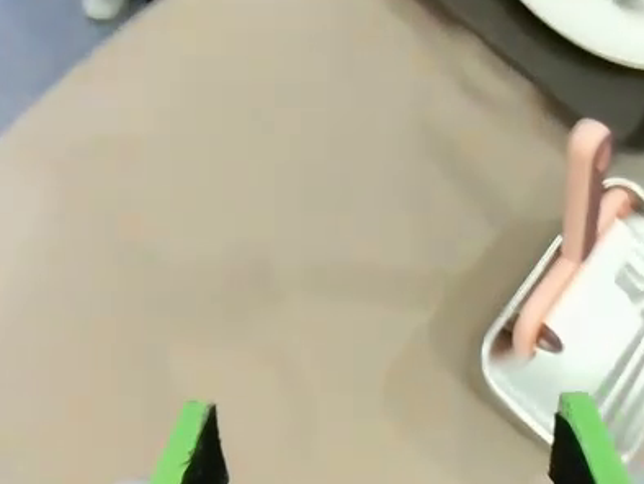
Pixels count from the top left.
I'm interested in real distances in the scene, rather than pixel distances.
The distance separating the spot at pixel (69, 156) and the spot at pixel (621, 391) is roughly 435 mm.
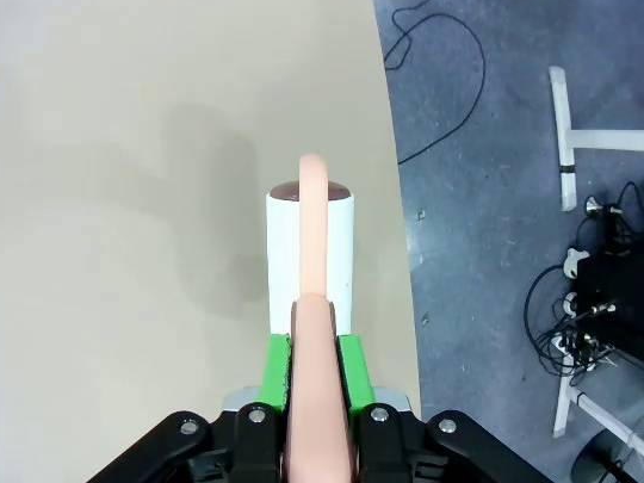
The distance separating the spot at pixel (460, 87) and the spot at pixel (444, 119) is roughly 106 mm.
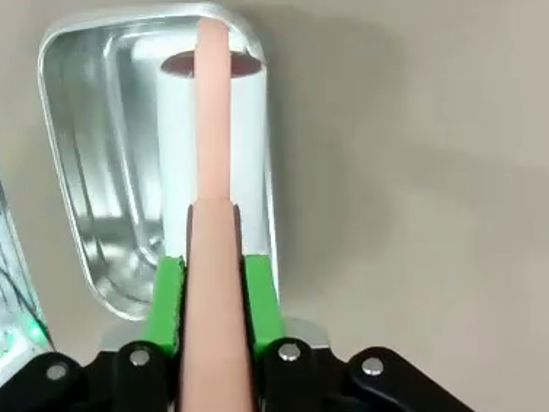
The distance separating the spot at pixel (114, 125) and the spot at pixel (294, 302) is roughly 170 mm.
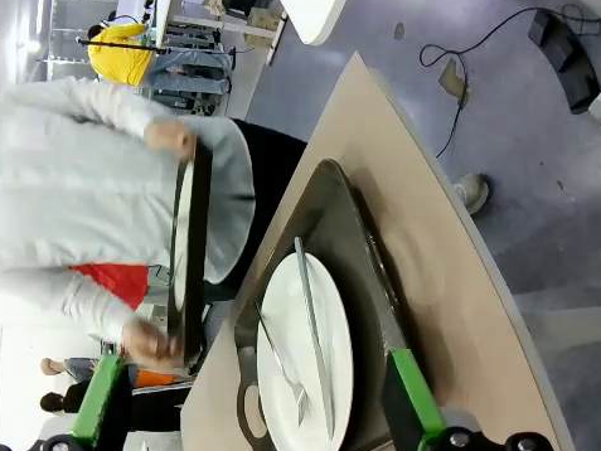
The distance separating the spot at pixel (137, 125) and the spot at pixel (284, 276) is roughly 401 mm.
